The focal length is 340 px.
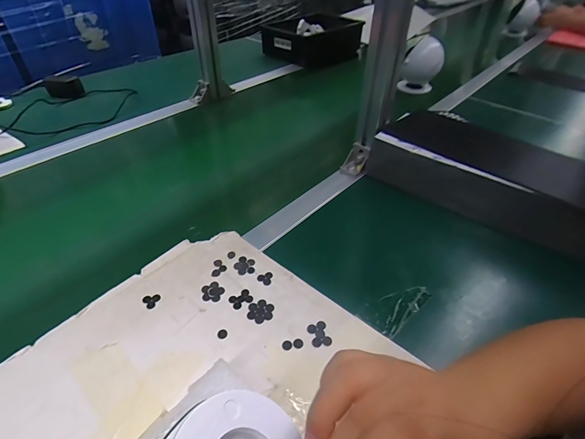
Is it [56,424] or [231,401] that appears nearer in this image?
[231,401]

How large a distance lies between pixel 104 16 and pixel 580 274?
1273 mm

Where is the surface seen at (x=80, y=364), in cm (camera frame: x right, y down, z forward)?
(-20.7, 14.2, 33.6)

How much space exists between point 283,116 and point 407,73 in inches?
39.39

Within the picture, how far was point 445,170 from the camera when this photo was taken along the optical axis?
1.672 ft

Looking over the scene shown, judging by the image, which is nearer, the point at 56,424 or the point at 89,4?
the point at 56,424

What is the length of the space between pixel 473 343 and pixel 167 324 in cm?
33.1

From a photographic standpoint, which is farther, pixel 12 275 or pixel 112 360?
pixel 12 275

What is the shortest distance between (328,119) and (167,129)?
2.447 feet

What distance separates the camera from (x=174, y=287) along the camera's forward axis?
407 mm

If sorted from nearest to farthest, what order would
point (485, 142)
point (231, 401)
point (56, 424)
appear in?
point (231, 401) → point (56, 424) → point (485, 142)

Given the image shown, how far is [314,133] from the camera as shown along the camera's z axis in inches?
71.83

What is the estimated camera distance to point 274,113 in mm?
1860

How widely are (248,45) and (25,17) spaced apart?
705mm

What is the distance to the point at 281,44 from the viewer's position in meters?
1.048

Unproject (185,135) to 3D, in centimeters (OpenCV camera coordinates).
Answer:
(-44.2, -34.5, 141.7)

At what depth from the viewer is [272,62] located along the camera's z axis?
1.125 m

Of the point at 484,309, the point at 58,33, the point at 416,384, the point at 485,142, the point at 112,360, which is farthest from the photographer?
the point at 58,33

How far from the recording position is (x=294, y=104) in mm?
1732

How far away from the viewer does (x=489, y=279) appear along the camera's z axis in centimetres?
42.8

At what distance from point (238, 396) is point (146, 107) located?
893 millimetres

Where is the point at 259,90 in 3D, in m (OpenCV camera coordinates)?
(-0.174, -0.672, 1.796)

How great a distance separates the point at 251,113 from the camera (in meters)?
1.943
